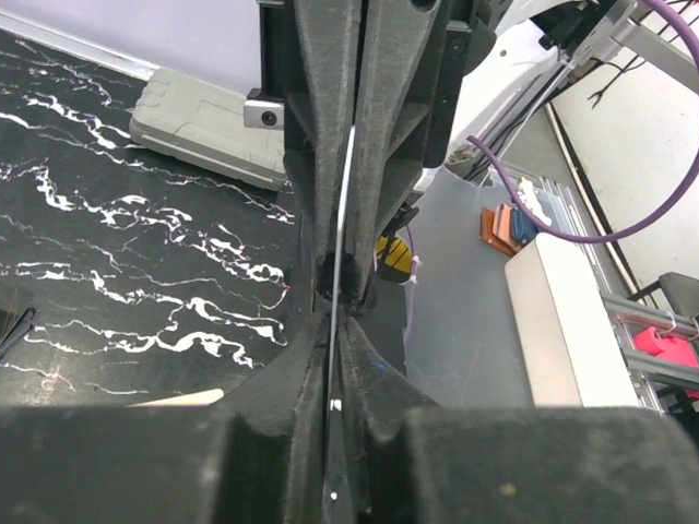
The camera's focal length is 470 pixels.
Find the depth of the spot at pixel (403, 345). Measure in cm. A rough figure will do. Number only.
59
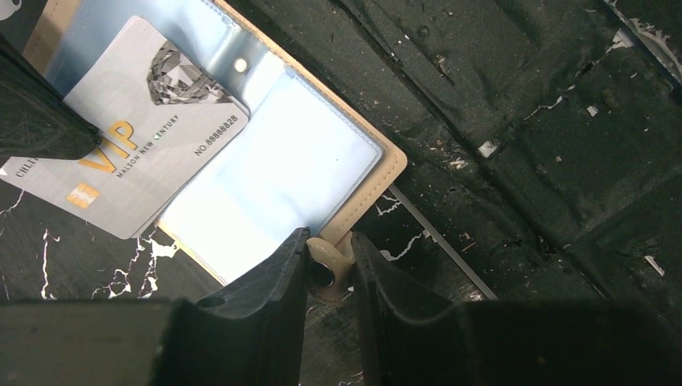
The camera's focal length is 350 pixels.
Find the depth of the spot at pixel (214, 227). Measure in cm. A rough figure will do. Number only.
16
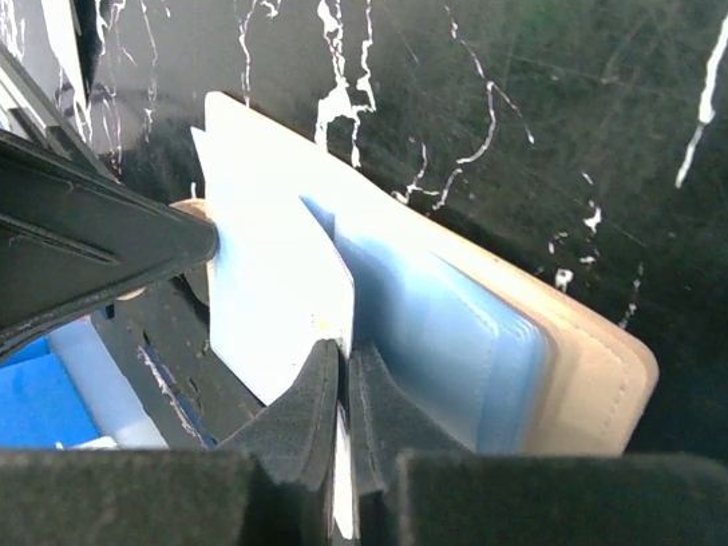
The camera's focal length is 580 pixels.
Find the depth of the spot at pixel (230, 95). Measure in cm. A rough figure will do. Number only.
19
